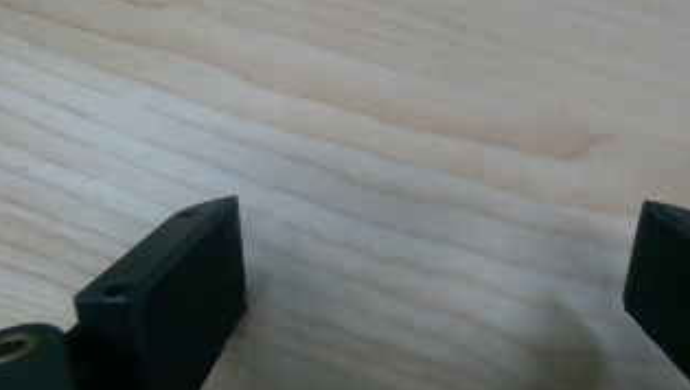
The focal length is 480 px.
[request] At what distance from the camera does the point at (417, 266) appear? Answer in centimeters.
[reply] 10.7 cm.
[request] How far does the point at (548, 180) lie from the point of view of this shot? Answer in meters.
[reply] 0.119 m.
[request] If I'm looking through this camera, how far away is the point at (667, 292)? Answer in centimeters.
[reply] 7.6 cm.
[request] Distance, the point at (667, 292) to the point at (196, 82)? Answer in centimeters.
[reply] 11.9 cm.
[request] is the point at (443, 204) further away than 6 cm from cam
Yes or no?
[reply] Yes.
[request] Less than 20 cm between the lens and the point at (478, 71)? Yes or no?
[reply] Yes.
